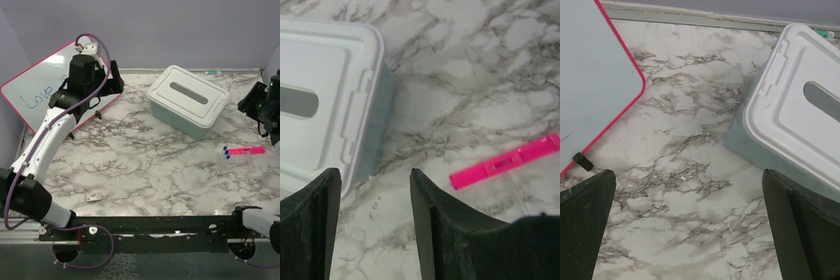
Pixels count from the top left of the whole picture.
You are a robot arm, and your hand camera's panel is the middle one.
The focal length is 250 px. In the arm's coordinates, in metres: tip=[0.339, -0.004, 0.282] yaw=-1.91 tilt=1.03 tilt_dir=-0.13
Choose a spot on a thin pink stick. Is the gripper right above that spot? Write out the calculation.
Thin pink stick: at (508, 160)
Where the gripper would land: (437, 172)
Error right in the image: about 0.102 m
Error up in the image: about 0.015 m
Image right, in the arm's axes = (cos(yaw), sin(yaw)) = (cos(-1.91), sin(-1.91)) = (-0.333, -0.943)
Image up, in the arm's axes = (-sin(yaw), cos(yaw)) = (0.943, -0.333)
Move = error right * image right + error up * image up = 0.102 * (-0.333, -0.943) + 0.015 * (0.943, -0.333) = (-0.020, -0.101) m
New position = tip + move = (0.339, -0.004) + (-0.020, -0.101) = (0.319, -0.105) m
Distance to move = sqrt((-0.020)^2 + (-0.101)^2) = 0.103 m
Lined up (within 0.02 m)? 0.103 >= 0.02, so no
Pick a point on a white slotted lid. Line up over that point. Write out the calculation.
White slotted lid: at (284, 97)
Where the gripper would land: (437, 172)
Error right in the image: about -0.166 m
Error up in the image: about 0.096 m
Image right, in the arm's axes = (cos(yaw), sin(yaw)) = (cos(-1.91), sin(-1.91)) = (-0.333, -0.943)
Image up, in the arm's axes = (-sin(yaw), cos(yaw)) = (0.943, -0.333)
Move = error right * image right + error up * image up = -0.166 * (-0.333, -0.943) + 0.096 * (0.943, -0.333) = (0.146, 0.125) m
New position = tip + move = (0.339, -0.004) + (0.146, 0.125) = (0.485, 0.121) m
Distance to move = sqrt(0.146^2 + 0.125^2) = 0.192 m
Lined up to begin with (within 0.02 m)? 0.192 >= 0.02, so no
